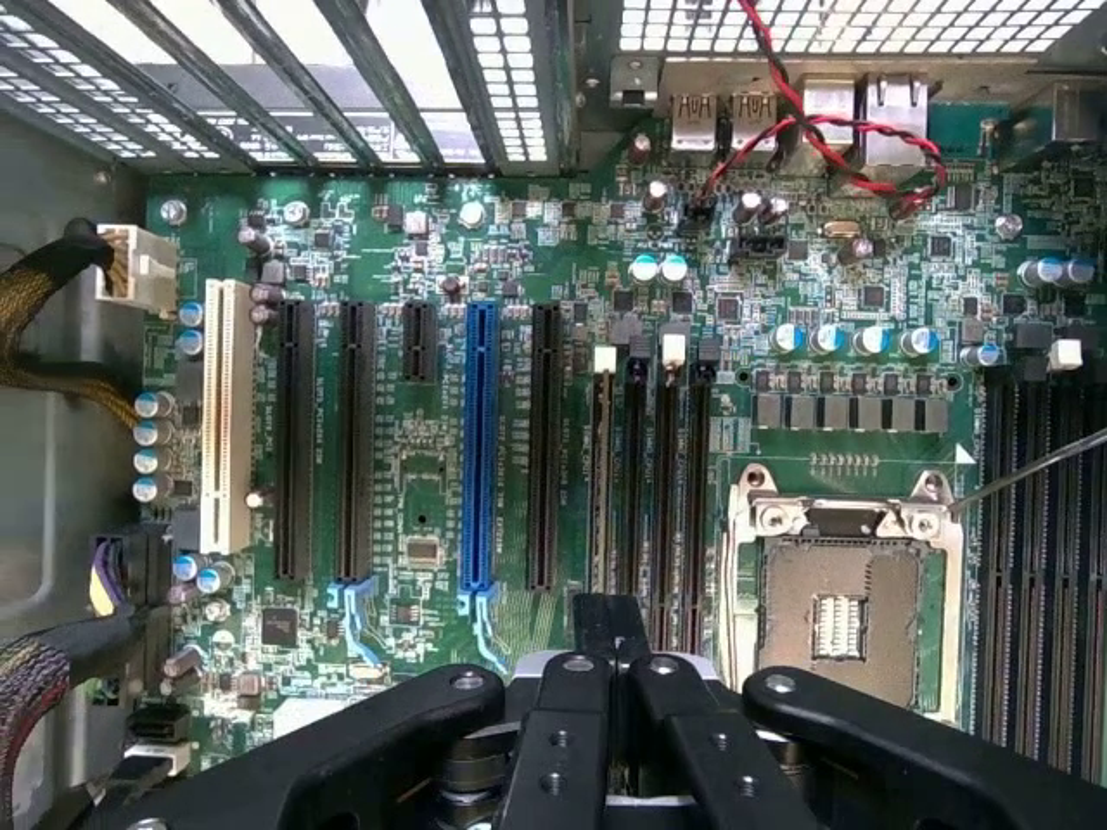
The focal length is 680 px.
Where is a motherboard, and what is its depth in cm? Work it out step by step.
Position in the image: (455, 405)
Edges: (137, 458), (989, 415)
Size in pixels = √((989 - 137)² + (458 - 415)²) = 853 px
Physical size ≈ 27.3 cm
Distance = focal length × physical size / size in pixels = 680 × 27.3 / 853 = 21.8 cm
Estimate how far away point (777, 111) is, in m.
0.203
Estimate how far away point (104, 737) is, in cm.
22.1
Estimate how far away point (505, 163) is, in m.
0.211
